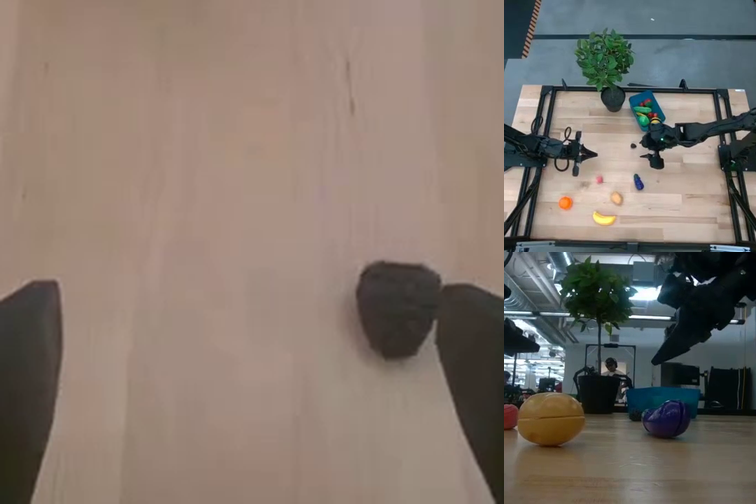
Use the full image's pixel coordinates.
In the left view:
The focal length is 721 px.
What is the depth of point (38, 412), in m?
0.107
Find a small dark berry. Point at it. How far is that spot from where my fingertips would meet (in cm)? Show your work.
Where the fingertips would meet: pixel (239, 331), depth: about 10.9 cm
Small dark berry: pixel (398, 310), depth: about 20.0 cm
Ahead = object depth - fingertip depth = 20.0 - 10.9 = 9.1 cm
Right of the fingertips: about 5.3 cm
Down from the fingertips: about 1.0 cm
Straight-line distance = sqrt(ahead^2 + right^2 + down^2) = sqrt(9.1^2 + 5.3^2 + 1.0^2) = 10.6 cm
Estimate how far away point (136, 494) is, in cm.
20.1
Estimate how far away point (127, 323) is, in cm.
21.8
